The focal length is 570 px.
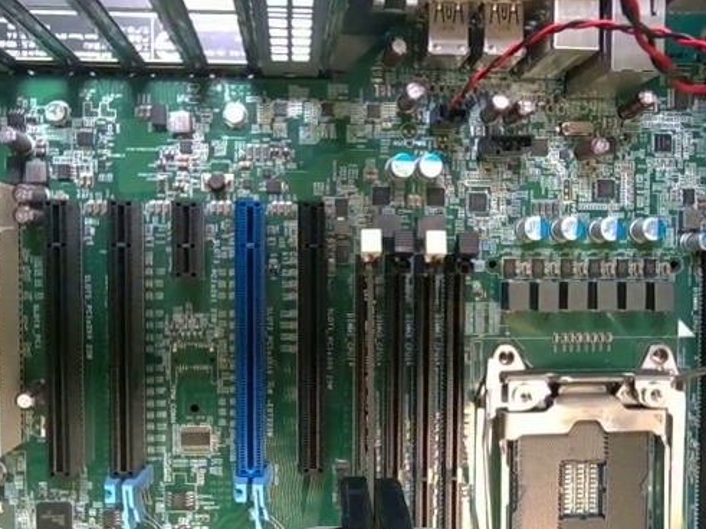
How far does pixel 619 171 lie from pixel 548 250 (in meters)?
0.038

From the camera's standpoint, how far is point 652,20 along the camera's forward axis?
0.570ft

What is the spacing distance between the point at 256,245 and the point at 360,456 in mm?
80

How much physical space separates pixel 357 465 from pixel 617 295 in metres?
0.107

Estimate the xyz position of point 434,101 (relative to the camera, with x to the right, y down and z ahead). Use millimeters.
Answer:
(28, -56, 196)

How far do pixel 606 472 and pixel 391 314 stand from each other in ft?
0.313

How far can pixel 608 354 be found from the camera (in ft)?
0.666

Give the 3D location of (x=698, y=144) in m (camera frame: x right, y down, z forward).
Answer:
(0.123, -0.043, 0.207)

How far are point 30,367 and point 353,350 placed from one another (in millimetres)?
108

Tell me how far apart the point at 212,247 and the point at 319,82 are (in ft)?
0.220

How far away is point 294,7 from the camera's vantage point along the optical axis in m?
0.142

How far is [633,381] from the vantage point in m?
0.201

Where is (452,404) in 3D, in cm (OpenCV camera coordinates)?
(3.4, 4.8, 19.5)

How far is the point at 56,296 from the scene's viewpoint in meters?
0.180

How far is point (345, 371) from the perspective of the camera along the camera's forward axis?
19.3 centimetres

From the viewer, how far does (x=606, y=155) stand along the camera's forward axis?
204 millimetres

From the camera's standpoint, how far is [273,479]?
19.1 cm

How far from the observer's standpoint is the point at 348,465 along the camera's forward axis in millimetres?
193
